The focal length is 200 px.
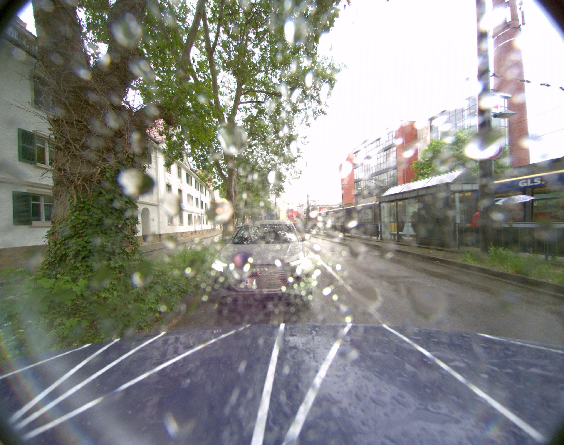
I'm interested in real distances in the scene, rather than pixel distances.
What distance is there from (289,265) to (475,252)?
8.10 metres

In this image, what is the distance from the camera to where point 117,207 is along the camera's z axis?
3323mm

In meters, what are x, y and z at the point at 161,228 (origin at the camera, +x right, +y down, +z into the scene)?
(-12.39, 0.38, 20.12)

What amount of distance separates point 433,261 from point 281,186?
14.5 meters

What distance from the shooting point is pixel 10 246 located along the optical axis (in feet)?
28.5

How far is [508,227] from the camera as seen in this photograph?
23.0 feet

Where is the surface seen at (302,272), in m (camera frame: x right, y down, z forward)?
(0.33, 0.81, 3.35)

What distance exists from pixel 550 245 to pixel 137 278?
9.52 meters

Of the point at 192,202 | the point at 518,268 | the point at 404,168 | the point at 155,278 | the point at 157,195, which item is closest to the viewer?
the point at 155,278

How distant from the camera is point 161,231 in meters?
20.1

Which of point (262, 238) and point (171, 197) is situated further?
point (171, 197)

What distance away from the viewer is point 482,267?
5.65 m

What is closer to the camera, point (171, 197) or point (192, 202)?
point (171, 197)

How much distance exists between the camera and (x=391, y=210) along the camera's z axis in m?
11.6

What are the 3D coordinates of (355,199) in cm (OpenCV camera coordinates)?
(1677, -588, 4582)

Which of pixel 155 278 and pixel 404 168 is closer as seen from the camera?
pixel 155 278

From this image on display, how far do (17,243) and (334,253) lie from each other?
575 inches

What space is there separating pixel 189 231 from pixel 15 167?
65.0 feet

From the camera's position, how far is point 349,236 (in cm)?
1590

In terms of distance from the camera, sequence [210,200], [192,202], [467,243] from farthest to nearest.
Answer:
1. [210,200]
2. [192,202]
3. [467,243]

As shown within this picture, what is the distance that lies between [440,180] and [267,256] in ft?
30.0

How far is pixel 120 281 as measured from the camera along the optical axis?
3.05m

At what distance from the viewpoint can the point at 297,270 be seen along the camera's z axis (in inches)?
127
